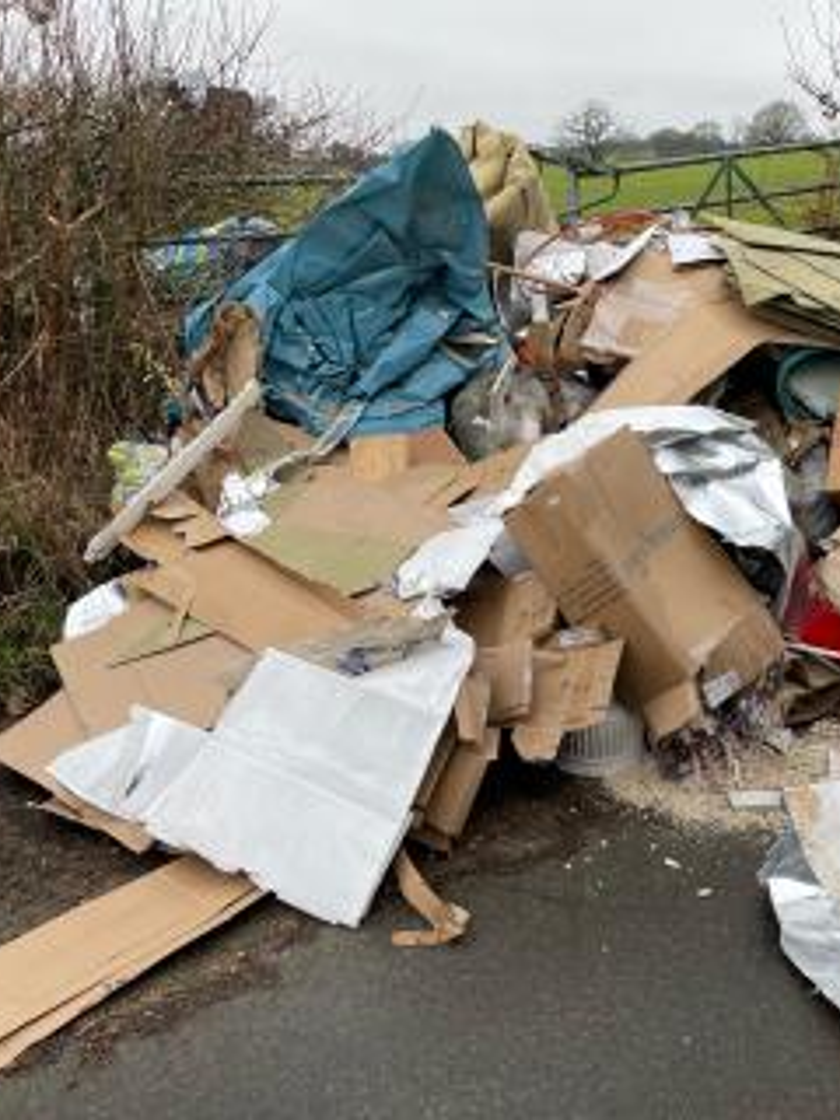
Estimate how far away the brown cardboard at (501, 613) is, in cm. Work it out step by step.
Edges: (458, 612), (557, 612)
Physical size ≈ 29.7 cm
Apparent size = 557 - 458 = 99 px
Focal length ≈ 1320 px
Distance from the camera = focal length * physical size / apparent size = 1320 * 29.7 / 99 = 396.0 cm
